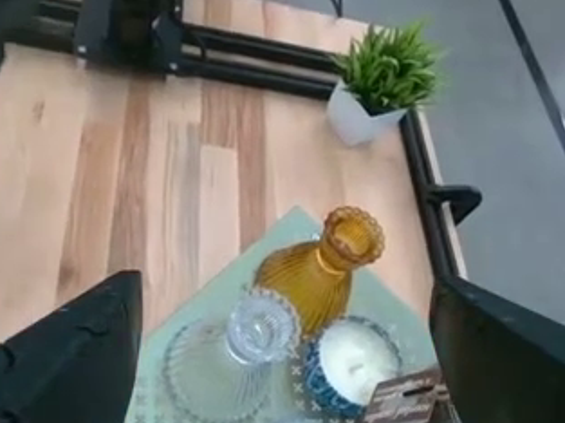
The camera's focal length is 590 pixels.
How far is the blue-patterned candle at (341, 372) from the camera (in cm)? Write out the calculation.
True size: about 6.4 cm
Endpoints: (315, 401), (381, 329)
Size in the image = sqrt((381 - 315)^2 + (401 - 329)^2) = 98 px
Depth = focal length * true size / size in the image = 590 * 6.4 / 98 = 38.5 cm
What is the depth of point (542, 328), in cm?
8.2
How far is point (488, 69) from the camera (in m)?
2.510
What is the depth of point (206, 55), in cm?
74.0
